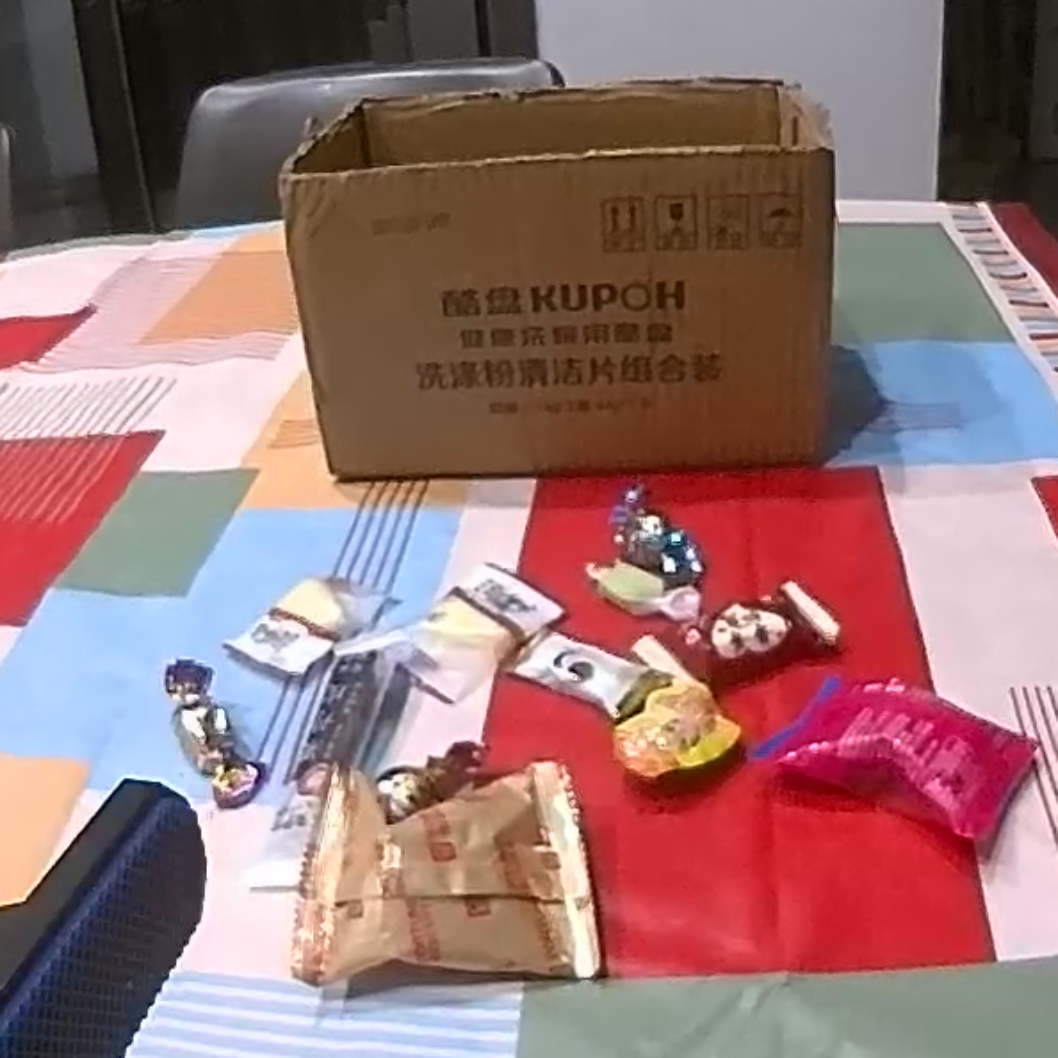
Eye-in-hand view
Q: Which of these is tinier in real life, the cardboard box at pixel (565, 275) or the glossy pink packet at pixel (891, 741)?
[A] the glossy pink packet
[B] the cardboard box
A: [A]
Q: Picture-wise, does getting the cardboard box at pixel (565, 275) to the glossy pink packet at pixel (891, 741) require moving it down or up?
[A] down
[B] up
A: [A]
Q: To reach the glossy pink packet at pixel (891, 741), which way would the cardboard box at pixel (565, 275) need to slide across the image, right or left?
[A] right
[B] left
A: [A]
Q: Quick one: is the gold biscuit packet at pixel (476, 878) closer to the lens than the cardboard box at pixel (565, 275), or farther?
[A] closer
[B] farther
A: [A]
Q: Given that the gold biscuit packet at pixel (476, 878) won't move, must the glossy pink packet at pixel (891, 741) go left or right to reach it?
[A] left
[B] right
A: [A]
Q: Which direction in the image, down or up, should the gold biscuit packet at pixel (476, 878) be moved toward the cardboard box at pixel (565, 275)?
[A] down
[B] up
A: [B]
